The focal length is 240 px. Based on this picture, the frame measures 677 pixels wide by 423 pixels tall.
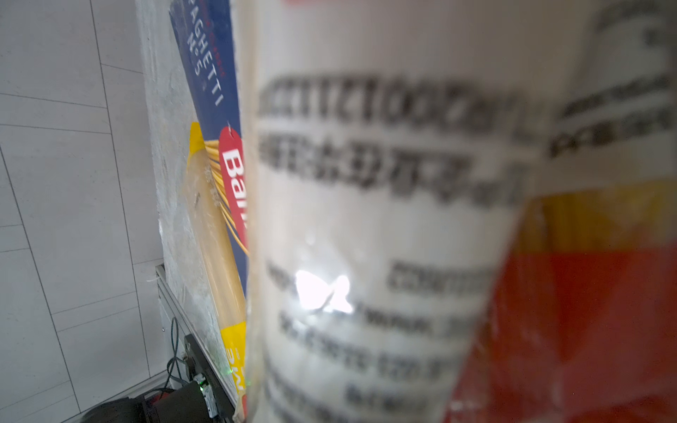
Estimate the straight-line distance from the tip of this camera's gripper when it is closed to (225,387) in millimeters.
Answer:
300

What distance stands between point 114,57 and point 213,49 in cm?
44.1

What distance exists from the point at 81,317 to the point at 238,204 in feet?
1.906

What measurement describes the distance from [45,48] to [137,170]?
189 millimetres

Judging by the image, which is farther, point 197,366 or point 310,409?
point 197,366

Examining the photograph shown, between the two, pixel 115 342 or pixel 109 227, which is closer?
pixel 109 227

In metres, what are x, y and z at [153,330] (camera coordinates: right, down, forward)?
(-0.423, 0.240, 0.576)

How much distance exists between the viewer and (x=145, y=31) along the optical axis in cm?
33.6

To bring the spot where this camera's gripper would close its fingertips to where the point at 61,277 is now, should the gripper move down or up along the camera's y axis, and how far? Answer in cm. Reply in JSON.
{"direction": "down", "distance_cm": 3.9}

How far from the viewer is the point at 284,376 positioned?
0.223 feet

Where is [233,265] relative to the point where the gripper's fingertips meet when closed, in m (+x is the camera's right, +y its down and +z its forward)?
(-0.070, -0.022, 0.078)

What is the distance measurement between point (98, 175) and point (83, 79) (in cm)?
14.6

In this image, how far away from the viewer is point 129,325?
1.761 feet

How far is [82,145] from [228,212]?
45.2cm

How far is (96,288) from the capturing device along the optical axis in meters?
0.476

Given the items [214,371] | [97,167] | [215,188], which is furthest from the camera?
[97,167]

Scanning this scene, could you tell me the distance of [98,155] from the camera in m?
0.421

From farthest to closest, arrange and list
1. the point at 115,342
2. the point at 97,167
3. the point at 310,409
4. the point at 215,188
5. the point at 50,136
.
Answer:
the point at 115,342 > the point at 97,167 > the point at 50,136 > the point at 215,188 > the point at 310,409

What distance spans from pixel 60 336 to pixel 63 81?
17.05 inches

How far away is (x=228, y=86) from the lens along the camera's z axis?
4.95 inches

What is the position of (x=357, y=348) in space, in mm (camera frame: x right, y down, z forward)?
(8, 30, 61)

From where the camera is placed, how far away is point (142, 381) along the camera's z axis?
592mm

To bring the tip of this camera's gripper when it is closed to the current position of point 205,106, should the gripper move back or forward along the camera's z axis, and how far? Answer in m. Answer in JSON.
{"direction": "forward", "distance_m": 0.045}

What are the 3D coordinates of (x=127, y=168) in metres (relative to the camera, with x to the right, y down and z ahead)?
(-0.384, -0.100, 0.453)

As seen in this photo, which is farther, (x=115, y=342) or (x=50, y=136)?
(x=115, y=342)

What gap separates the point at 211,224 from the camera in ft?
0.619

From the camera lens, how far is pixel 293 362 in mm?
65
